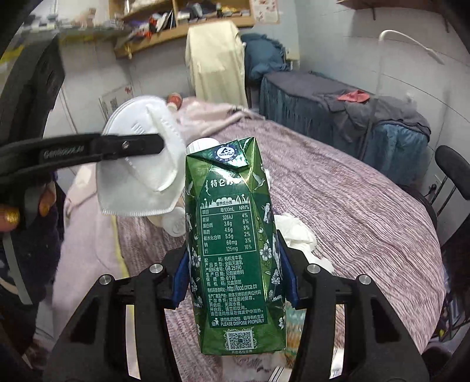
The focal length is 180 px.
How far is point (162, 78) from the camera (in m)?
1.666
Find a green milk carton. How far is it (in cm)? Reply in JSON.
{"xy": [235, 250], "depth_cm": 7.8}
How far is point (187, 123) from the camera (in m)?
0.574
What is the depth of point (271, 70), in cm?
170.6
